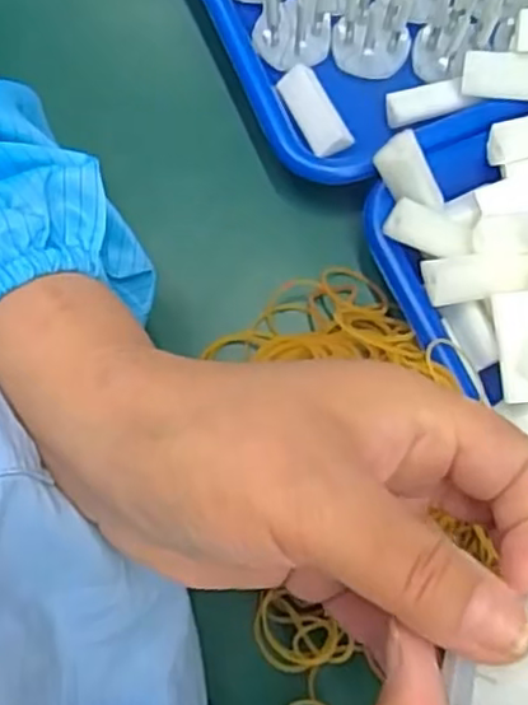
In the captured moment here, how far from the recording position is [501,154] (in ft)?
1.143

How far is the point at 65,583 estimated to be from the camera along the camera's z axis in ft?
0.812

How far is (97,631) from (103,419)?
0.085 meters

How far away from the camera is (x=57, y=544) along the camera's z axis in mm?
237

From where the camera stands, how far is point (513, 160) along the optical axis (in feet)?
1.145

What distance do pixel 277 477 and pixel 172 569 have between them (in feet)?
0.216

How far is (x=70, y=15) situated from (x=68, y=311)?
256 millimetres

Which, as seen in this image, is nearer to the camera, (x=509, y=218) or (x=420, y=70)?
(x=509, y=218)

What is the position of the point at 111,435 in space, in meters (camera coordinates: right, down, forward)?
(-0.040, 0.021, 0.212)

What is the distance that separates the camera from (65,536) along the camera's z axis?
0.237m

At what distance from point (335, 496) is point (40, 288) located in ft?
0.366

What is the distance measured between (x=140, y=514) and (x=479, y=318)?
0.644 feet

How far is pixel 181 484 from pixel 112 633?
9.2cm

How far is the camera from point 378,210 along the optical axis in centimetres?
35.3

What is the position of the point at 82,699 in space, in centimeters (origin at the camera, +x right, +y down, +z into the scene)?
(-5.8, 10.8, 26.8)

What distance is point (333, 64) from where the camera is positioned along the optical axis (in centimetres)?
38.8

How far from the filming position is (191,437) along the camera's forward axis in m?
0.201

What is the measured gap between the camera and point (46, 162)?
263 mm

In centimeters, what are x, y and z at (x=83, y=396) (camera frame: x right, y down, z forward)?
(-4.9, 1.1, 22.0)
